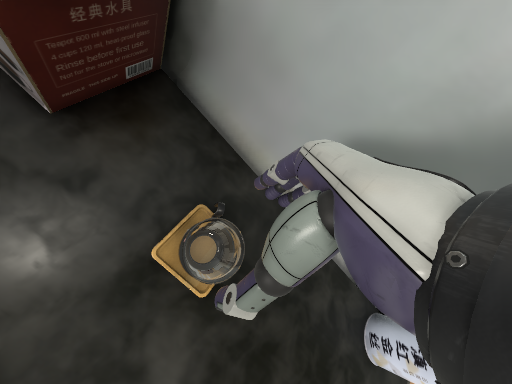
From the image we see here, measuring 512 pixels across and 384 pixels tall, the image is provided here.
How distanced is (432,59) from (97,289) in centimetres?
35.5

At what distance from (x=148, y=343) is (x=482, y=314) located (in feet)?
0.914

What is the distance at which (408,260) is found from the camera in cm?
4.8

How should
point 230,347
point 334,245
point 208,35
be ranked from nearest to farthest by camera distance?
point 334,245
point 208,35
point 230,347

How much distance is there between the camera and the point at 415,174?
0.062 metres

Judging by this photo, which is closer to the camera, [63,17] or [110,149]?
[63,17]

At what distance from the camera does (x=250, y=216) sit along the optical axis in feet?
1.035

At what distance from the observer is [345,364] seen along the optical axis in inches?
13.44

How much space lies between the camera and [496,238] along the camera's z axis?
37 mm

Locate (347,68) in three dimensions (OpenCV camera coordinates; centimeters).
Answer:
(8.0, -10.8, 17.4)

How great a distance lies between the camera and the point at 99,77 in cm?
22.8

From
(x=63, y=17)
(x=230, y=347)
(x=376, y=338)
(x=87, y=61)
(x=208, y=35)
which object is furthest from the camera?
(x=376, y=338)

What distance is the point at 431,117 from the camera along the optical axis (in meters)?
0.164

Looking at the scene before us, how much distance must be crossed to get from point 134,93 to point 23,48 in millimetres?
119

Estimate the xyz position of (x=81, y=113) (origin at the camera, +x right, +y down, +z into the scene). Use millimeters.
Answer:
(-205, -92, 233)

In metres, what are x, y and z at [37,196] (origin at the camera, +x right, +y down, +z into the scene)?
(-0.218, 0.004, 0.198)

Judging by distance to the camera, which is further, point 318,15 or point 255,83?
point 255,83

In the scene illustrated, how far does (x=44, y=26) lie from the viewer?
152mm

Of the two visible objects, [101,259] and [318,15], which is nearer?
[318,15]

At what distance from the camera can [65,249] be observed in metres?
0.199

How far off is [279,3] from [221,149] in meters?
0.190

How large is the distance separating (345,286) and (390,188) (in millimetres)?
397

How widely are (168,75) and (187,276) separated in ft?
0.987
